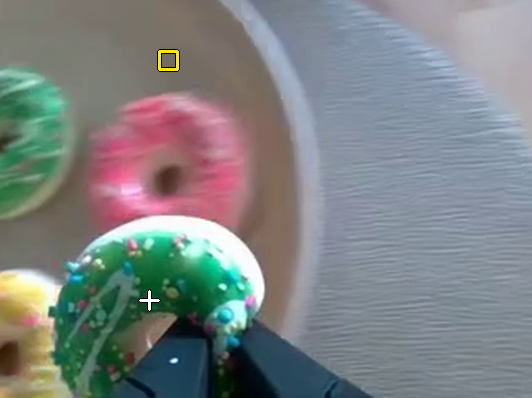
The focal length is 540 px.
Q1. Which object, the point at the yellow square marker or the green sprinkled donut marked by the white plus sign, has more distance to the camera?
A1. Of the point at the yellow square marker and the green sprinkled donut marked by the white plus sign, the more remote from the camera is the point at the yellow square marker.

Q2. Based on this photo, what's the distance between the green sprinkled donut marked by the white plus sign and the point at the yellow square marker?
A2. Measured in 3D, the distance from the green sprinkled donut marked by the white plus sign to the point at the yellow square marker is 10.9 centimeters.

